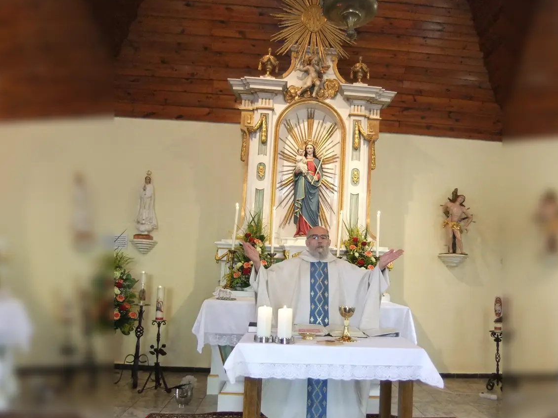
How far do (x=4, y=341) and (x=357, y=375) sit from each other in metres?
3.78

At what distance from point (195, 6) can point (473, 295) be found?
7.34 meters

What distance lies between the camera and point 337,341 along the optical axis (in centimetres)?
430

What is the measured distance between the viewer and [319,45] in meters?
8.76

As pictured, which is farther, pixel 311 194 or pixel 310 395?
pixel 311 194

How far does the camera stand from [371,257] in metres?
7.78

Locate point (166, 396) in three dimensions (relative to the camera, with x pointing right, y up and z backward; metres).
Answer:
(-1.59, -2.67, -7.81)

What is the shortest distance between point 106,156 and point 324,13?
2.88 m

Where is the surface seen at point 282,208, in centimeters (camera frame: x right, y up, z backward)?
(6, 0, -892)

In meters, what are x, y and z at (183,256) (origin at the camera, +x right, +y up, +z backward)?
(-1.74, -0.87, -10.09)

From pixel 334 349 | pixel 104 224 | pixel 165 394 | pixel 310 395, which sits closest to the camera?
pixel 104 224

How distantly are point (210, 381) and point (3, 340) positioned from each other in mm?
7302

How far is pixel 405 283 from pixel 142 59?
633 centimetres

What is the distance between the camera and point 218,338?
262 inches

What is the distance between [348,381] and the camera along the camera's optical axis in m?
5.42

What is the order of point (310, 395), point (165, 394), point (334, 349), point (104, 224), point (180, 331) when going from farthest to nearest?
point (180, 331) > point (165, 394) > point (310, 395) > point (334, 349) > point (104, 224)

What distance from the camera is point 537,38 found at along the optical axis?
0.51m

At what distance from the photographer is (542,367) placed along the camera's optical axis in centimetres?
47

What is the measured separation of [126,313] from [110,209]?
303 inches

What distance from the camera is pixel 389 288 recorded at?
10120mm

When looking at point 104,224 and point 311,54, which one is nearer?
point 104,224

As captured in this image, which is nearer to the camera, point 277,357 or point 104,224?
point 104,224

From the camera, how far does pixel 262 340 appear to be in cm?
408
